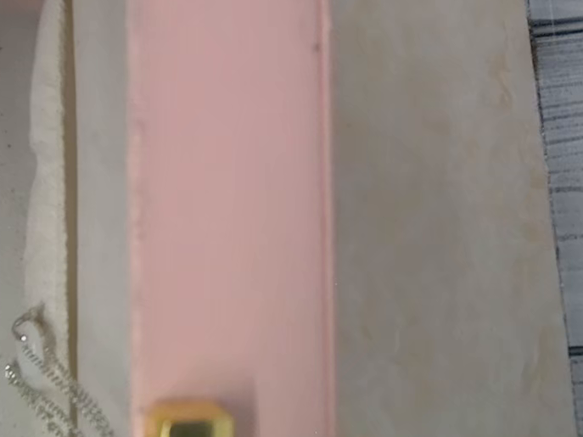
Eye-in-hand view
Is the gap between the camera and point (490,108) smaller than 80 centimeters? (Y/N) Y.
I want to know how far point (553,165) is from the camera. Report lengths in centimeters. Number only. 40.9
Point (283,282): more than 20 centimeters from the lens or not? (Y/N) N.
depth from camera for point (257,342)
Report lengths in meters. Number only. 0.068
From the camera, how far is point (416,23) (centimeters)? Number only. 32.3
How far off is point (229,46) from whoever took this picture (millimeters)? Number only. 65
